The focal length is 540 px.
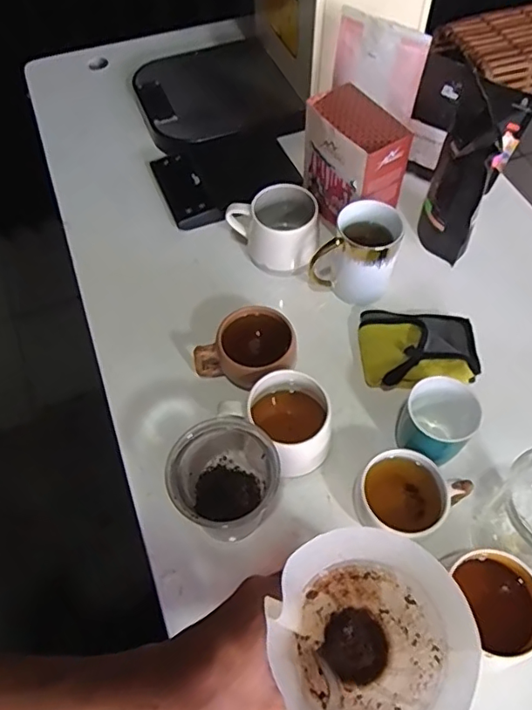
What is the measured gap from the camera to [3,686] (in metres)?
0.356

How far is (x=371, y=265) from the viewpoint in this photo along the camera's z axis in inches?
22.93

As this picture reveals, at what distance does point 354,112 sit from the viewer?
0.596 m

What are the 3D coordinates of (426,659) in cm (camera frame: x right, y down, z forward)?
(9.6, 18.3, 32.6)

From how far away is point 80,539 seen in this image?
1.406 m

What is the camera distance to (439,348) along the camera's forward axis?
1.870 feet

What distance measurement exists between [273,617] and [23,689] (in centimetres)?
18.6

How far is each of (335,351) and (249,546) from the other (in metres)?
0.233

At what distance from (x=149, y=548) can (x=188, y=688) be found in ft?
0.610

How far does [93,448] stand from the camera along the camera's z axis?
154.5 centimetres

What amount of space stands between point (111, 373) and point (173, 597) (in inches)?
9.46

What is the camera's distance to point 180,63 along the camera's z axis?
0.834 meters

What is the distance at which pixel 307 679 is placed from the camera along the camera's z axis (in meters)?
0.320

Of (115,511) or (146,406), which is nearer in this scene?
(146,406)

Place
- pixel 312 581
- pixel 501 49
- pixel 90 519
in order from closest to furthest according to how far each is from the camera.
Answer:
1. pixel 312 581
2. pixel 90 519
3. pixel 501 49

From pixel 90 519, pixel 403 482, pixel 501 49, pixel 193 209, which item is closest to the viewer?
pixel 403 482

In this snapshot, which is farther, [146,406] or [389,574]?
[146,406]

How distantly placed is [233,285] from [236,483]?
0.262m

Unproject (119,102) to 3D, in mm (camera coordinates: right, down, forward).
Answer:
(-216, -371, 799)

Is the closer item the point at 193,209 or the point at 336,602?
the point at 336,602

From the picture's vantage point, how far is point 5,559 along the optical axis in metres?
1.347

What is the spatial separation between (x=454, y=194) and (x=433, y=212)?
0.144 ft

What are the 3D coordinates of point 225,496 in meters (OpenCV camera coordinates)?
(-0.038, 0.132, 0.505)
